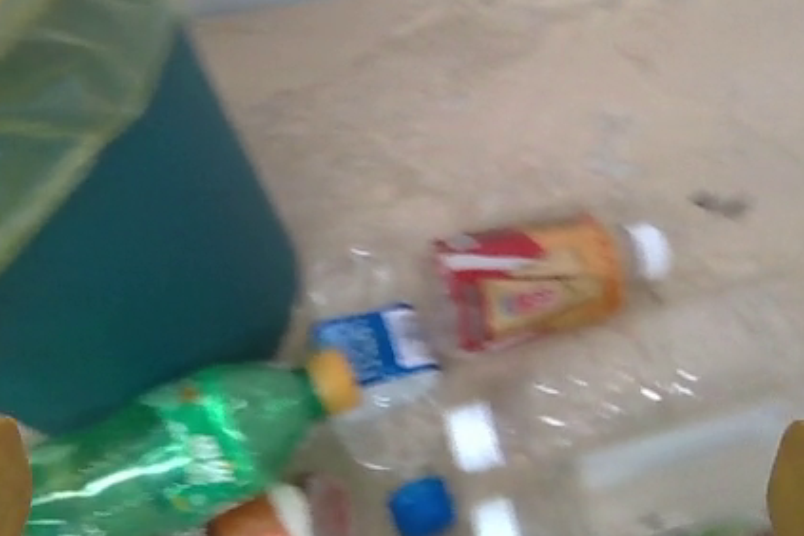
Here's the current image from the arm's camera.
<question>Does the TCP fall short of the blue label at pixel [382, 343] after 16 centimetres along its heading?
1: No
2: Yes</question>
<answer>2</answer>
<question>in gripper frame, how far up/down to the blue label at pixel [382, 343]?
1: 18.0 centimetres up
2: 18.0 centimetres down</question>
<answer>2</answer>
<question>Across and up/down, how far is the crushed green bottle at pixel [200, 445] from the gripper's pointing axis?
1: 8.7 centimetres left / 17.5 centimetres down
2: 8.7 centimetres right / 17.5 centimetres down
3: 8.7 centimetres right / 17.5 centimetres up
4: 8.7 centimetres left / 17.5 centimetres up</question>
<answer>1</answer>
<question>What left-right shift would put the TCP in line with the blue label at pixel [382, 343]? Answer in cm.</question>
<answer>0.9 centimetres left</answer>
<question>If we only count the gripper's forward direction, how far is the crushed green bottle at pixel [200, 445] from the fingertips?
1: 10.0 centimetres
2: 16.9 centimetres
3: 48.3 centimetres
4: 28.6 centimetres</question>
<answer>2</answer>
